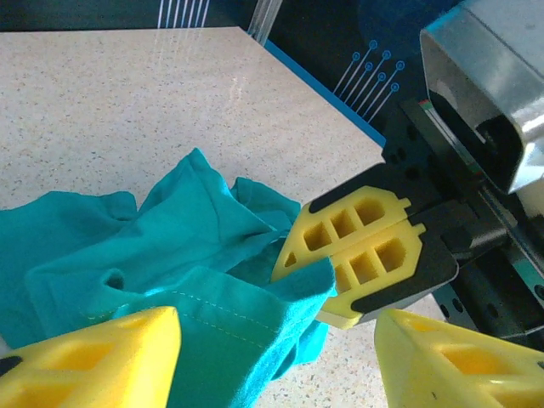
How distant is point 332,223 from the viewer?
0.139 meters

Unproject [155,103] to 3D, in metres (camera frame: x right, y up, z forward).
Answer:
(-0.175, 0.150, 0.493)

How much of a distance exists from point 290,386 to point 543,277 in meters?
0.256

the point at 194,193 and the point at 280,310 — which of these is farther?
the point at 194,193

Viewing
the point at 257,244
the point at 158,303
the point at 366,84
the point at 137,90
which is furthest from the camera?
the point at 366,84

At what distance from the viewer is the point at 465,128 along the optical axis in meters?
0.099

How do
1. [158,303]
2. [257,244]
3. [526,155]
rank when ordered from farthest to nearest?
[257,244], [158,303], [526,155]

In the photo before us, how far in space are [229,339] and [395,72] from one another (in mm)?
707

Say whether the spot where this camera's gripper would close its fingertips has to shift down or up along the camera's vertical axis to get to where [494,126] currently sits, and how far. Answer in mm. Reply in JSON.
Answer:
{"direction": "up", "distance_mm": 53}

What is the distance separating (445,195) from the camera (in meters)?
0.129

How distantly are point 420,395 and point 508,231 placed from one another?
0.271ft

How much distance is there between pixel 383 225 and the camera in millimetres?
127

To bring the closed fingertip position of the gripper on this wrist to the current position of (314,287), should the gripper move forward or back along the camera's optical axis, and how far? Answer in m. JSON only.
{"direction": "forward", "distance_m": 0.028}

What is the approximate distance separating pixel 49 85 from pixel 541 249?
1.734 ft

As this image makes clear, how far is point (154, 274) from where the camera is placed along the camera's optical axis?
0.144m

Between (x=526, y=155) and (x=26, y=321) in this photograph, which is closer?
(x=526, y=155)

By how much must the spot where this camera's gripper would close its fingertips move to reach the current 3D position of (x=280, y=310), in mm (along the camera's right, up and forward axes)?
(1, 3, 3)

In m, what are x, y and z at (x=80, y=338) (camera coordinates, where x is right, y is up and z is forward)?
(-0.042, -0.030, 0.072)

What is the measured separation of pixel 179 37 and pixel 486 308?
0.687m

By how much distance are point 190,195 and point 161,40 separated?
1.869 ft

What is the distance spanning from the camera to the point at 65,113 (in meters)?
0.412

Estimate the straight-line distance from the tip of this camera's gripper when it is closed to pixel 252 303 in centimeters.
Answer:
1.0

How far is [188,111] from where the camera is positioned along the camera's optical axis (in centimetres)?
51.1

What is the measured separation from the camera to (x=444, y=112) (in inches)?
4.24

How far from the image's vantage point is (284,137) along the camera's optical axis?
57.0cm

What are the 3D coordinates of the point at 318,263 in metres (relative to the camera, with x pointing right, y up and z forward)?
(0.018, -0.023, 0.129)

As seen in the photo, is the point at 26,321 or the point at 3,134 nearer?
the point at 26,321
